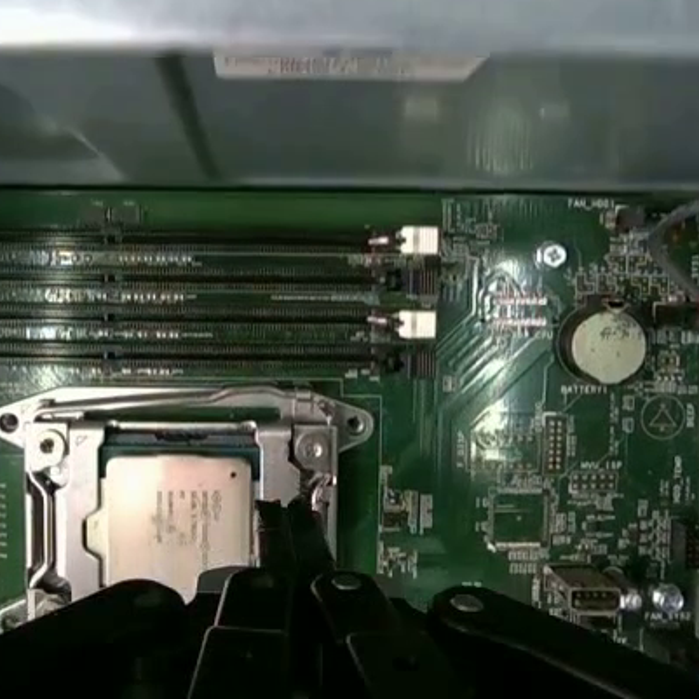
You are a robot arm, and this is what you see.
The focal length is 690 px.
1. Can I get the width of the coin battery in centimetres? Number only.
2
2. Report the depth value at the cpu cover. Measure in centimetres. Number only.
18
